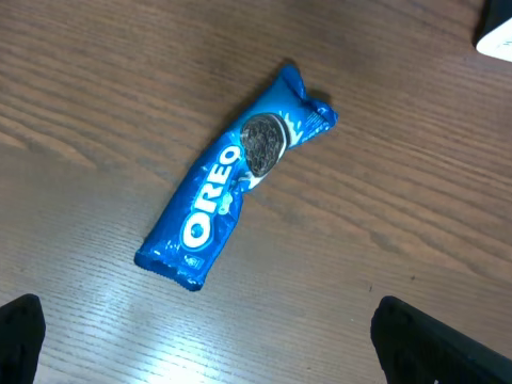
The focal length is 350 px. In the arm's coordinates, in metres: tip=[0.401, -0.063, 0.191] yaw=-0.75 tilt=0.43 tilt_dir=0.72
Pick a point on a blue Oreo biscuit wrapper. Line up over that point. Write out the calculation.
Blue Oreo biscuit wrapper: pixel (287, 117)
Where the gripper would land: (195, 229)
Gap right in the picture ≈ 0.068 m
Gap up in the picture ≈ 0.087 m
Picture right, in the arm's axes = (cos(yaw), sin(yaw)) = (cos(-0.75), sin(-0.75)) = (0.732, -0.682)
Picture up, in the arm's axes = (-sin(yaw), cos(yaw)) = (0.682, 0.732)
Move = gap right × picture right + gap up × picture up = 0.068 × (0.732, -0.682) + 0.087 × (0.682, 0.732) = (0.109, 0.017) m
Goal = tip + move = (0.401, -0.063) + (0.109, 0.017) = (0.510, -0.046) m
Length of the move = √(0.109² + 0.017²) = 0.110 m
Lined up already (within 0.02 m)? 0.110 ≥ 0.02, so no
